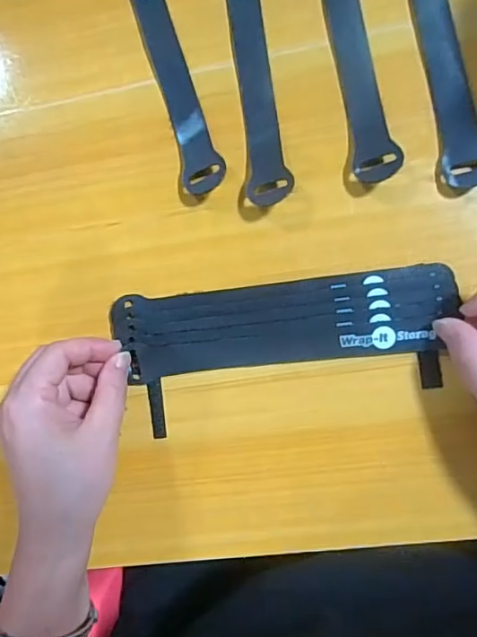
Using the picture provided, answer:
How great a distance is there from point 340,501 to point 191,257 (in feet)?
0.567

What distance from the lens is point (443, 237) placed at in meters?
0.325

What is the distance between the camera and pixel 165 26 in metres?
0.352

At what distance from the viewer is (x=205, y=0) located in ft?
1.152

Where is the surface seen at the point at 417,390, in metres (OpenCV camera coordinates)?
(0.103, 0.042, 0.320)

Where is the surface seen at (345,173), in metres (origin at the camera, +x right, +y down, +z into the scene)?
(0.063, -0.086, 0.332)

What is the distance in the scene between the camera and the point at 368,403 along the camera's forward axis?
12.69 inches

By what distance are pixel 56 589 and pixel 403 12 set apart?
386 millimetres

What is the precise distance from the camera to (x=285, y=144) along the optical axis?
33.6 cm

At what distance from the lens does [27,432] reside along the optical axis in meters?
0.271

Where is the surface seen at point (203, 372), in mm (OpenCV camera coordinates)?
(-23, 34, 331)

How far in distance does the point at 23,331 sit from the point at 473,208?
0.285 meters

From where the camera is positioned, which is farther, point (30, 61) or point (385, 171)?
point (30, 61)

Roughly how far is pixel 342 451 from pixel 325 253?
11.9 cm

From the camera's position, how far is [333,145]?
33.4cm

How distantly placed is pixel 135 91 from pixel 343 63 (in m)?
0.130

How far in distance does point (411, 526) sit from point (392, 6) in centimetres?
30.7

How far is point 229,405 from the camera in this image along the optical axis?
330 millimetres

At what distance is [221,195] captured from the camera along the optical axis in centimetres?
33.7
